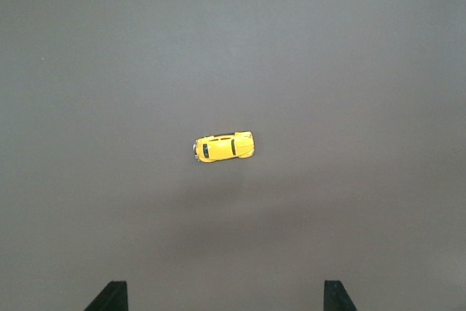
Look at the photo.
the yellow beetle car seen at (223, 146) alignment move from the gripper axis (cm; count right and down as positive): (-3.4, -4.7)
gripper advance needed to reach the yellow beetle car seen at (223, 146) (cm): 43.6
